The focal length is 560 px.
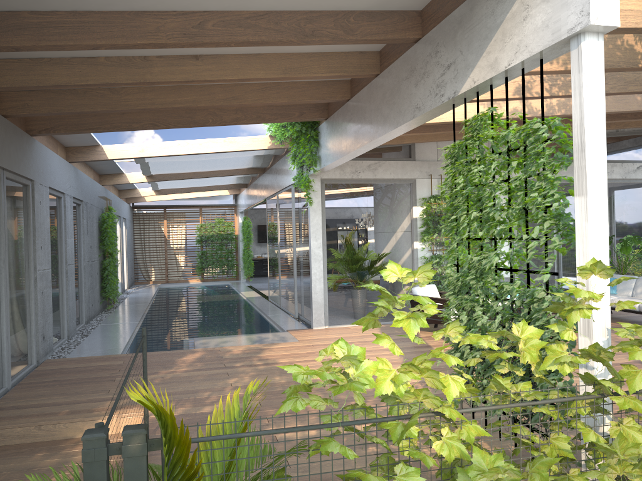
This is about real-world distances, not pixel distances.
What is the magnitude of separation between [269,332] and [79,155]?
471 centimetres

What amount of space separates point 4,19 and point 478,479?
458 centimetres

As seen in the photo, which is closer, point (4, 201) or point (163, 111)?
point (4, 201)

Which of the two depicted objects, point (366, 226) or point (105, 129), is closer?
point (105, 129)

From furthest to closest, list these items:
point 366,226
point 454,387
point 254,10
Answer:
point 366,226
point 254,10
point 454,387

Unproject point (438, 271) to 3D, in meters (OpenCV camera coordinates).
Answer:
(2.16, 0.57, 10.20)

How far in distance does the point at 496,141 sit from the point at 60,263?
7.64 meters

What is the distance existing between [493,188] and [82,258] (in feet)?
30.1

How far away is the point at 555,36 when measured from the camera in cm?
329

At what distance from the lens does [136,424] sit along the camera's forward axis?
2047mm

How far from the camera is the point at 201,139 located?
10.6 metres

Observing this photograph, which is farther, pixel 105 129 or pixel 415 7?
pixel 105 129

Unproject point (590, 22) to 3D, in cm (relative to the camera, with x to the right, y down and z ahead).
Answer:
(146, -118, 301)

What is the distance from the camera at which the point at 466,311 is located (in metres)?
4.46

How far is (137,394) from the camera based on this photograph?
6.29 ft

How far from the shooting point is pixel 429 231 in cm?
1009

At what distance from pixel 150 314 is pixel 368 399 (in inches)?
347

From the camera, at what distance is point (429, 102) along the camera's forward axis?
4.98 m

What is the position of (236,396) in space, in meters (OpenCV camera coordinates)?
(-0.36, 0.67, 2.38)

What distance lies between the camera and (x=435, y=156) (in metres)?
10.4

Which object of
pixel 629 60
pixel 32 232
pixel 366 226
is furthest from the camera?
pixel 366 226

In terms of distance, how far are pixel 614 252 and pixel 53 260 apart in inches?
414

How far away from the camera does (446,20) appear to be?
4.62 m
